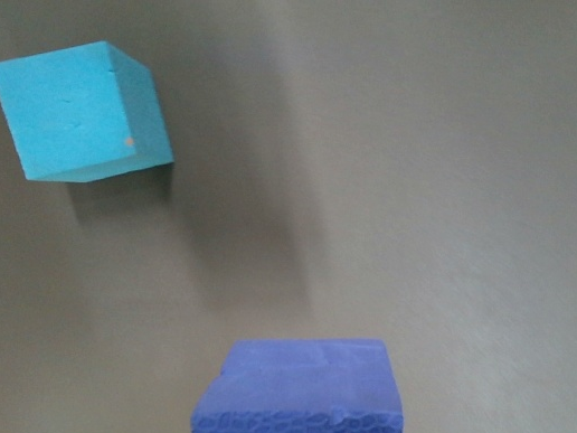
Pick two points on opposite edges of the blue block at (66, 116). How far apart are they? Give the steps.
Real size ~ 7.9 cm
Edge pixels: (10, 129), (155, 96)
Size in pixels = sqrt((155 - 10)**2 + (129 - 96)**2) = 149 px
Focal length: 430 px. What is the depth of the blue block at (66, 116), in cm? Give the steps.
Distance = focal length * real size / size in pixels = 430 * 7.9 / 149 = 22.8 cm
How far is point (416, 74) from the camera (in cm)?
26.7
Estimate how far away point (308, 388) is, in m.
0.13
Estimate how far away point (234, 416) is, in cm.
11.7
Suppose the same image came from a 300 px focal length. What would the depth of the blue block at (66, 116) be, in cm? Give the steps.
Distance = focal length * real size / size in pixels = 300 * 7.9 / 149 = 15.9 cm
